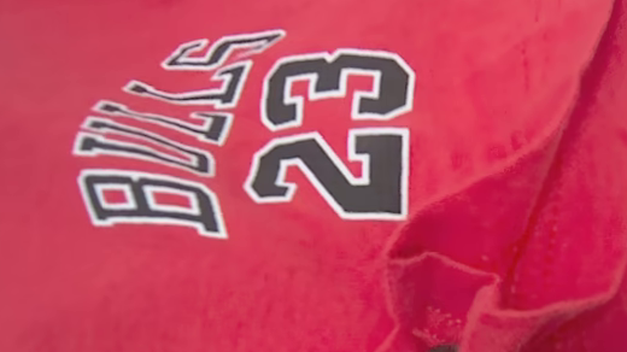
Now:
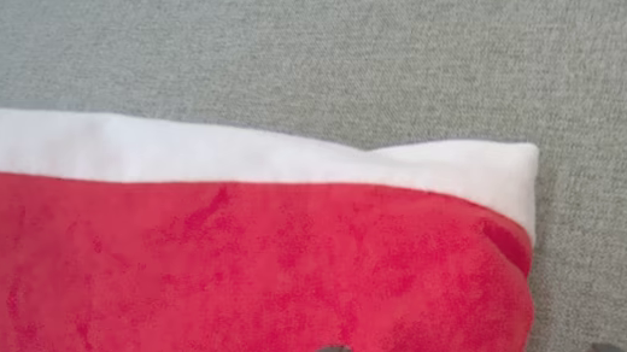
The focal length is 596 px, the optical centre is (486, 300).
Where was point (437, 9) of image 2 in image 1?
out of view
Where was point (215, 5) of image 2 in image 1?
out of view
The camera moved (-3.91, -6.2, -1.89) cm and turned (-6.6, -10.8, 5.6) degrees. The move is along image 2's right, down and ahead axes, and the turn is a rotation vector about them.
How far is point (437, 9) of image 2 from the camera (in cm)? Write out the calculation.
Same point in image 1: out of view, so can't triangulate
Depth by eye: about 18.3 cm
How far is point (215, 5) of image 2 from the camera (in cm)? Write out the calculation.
Same point in image 1: out of view, so can't triangulate
Depth by eye: about 22.1 cm
